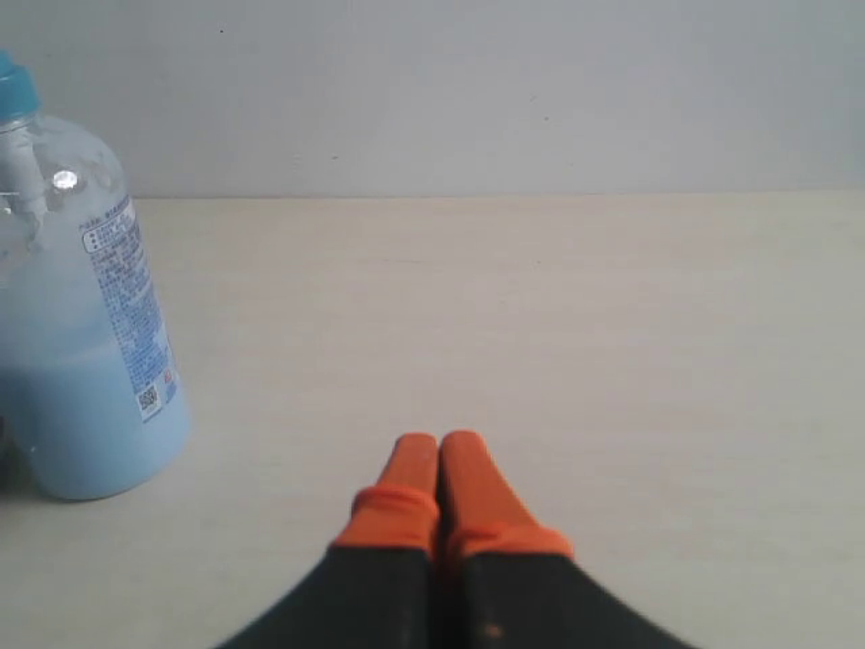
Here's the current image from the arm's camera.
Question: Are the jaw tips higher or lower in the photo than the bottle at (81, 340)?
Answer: lower

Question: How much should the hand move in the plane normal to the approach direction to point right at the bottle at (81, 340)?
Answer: left: 16.2 centimeters, then down: 5.4 centimeters

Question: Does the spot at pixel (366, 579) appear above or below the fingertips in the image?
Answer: below

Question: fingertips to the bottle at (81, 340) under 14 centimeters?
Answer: no

